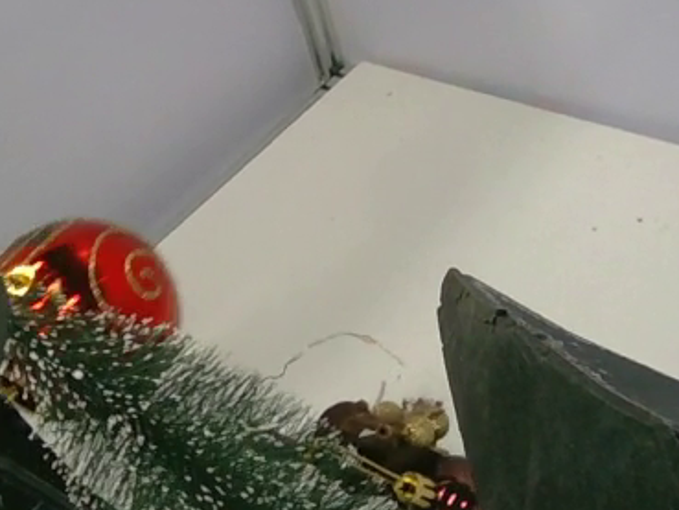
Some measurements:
Prompt: Is the surface at (146, 120) less than 180 cm away from where the picture was taken?
Response: yes

Prompt: how much behind the surface at (571, 192) is the surface at (475, 63)
Answer in cm.
Response: 11.5 cm

Prompt: How far does the camera sit from the surface at (667, 70) in cm?
Response: 68.9 cm

Prompt: What's the depth of the surface at (34, 216) in this frame in cm?
Response: 73.3 cm

Prompt: Give me the depth of the surface at (122, 57). Answer in cm.
Response: 74.2 cm

